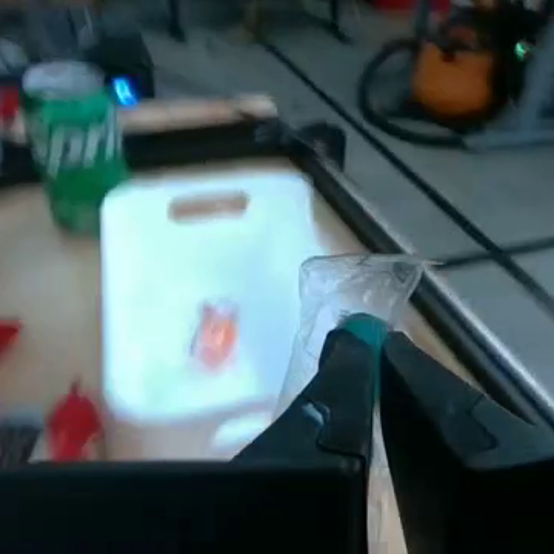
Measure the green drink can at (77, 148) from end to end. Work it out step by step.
Actual size ≈ 13.1 cm
Edge pixels: (60, 61), (94, 233)
Size in pixels = √((94 − 60)² + (233 − 61)²) = 175 px
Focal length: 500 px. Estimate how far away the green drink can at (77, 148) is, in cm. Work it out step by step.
Distance = focal length × actual size / size in pixels = 500 × 13.1 / 175 = 37.4 cm
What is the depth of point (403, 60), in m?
3.46
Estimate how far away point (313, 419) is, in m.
0.07
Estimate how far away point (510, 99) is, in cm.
285.1
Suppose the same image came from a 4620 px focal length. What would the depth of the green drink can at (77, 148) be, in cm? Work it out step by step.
Distance = focal length × actual size / size in pixels = 4620 × 13.1 / 175 = 345.8 cm
